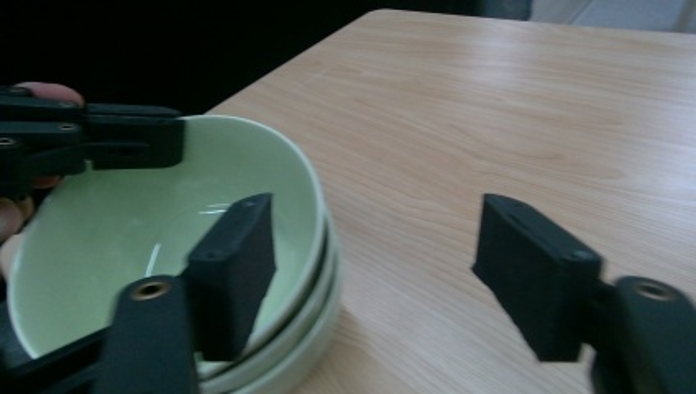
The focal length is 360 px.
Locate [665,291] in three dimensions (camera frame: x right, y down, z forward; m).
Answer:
(0.057, 0.017, 0.063)

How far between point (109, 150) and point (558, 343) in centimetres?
18.3

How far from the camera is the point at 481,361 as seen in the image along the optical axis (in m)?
0.187

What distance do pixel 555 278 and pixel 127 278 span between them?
19.5 cm

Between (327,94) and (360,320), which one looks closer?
(360,320)

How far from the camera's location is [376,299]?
22.4 cm

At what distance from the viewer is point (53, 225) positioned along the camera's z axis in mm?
162

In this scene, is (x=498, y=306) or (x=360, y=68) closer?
(x=498, y=306)

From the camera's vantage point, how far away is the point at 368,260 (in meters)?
0.246

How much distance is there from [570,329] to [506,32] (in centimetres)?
47.2

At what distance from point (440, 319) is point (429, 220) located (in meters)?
0.075

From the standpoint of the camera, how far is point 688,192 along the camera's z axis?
235 millimetres

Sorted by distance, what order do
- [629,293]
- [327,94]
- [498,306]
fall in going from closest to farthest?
[629,293]
[498,306]
[327,94]

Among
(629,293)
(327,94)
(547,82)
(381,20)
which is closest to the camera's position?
(629,293)

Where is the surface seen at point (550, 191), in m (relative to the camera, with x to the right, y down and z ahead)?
(0.148, -0.004, 0.258)

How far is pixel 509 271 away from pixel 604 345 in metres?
0.023

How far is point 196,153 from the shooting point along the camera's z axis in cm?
19.3

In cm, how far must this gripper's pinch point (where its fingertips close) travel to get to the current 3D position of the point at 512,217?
4.1

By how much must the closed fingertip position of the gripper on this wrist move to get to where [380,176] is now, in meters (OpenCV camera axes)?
(0.019, -0.024, 0.191)

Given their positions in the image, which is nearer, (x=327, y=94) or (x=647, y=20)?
(x=327, y=94)

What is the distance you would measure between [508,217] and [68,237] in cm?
18.9

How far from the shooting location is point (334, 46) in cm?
51.8

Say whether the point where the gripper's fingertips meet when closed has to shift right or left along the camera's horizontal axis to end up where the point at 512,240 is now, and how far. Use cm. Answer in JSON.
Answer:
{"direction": "right", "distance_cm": 2.9}

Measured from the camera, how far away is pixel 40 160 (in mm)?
132

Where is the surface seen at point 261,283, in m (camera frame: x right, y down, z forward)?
(-0.021, 0.021, 0.086)

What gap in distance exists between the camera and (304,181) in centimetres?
17.2

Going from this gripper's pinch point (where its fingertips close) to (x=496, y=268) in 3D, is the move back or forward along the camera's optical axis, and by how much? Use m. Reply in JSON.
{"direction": "back", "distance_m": 0.022}
